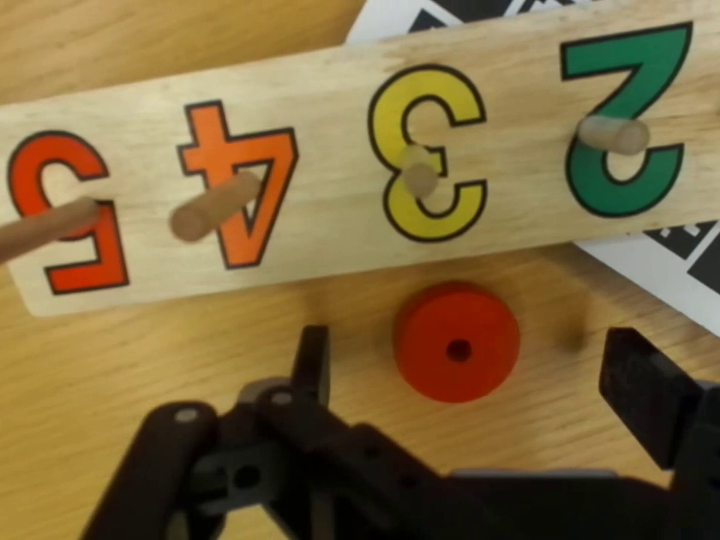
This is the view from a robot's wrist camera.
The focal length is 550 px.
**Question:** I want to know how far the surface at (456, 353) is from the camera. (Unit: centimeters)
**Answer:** Around 16.0 cm.

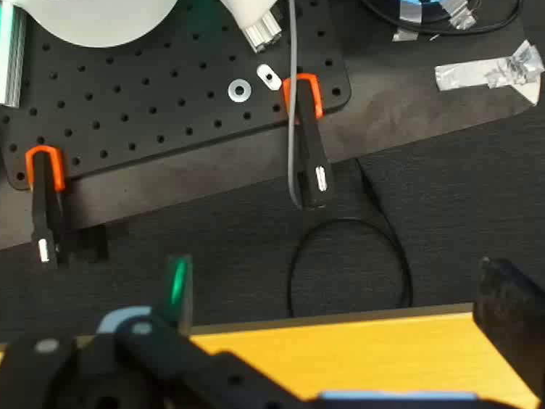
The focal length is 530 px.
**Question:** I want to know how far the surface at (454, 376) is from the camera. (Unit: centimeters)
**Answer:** Around 37.1 cm.

